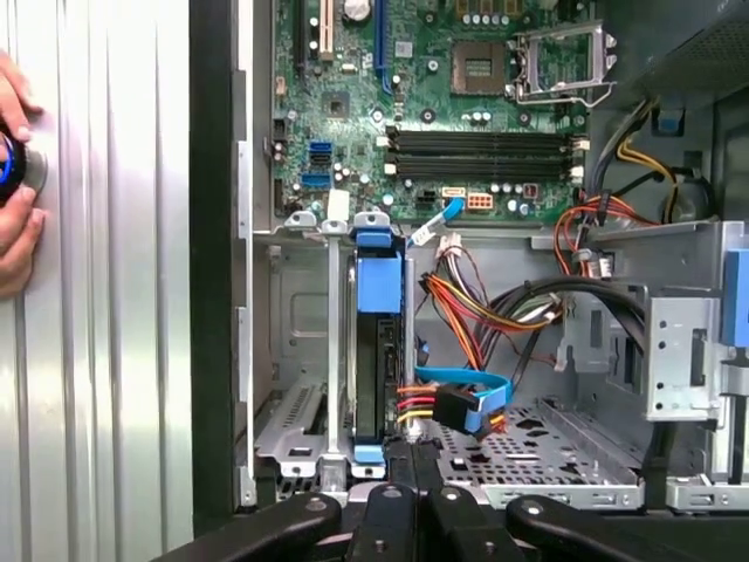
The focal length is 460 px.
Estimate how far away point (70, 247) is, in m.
0.383
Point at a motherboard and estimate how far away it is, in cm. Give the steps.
Pixel: (399, 114)
Edge pixels: (274, 106), (585, 114)
Span in pixels = √((585 − 274)² + (114 − 106)²) = 311 px
Real span ≈ 24.6 cm
Distance = focal length × real span / span in pixels = 460 × 24.6 / 311 = 36.4 cm
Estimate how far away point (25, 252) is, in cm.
36.4
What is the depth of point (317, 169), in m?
0.365
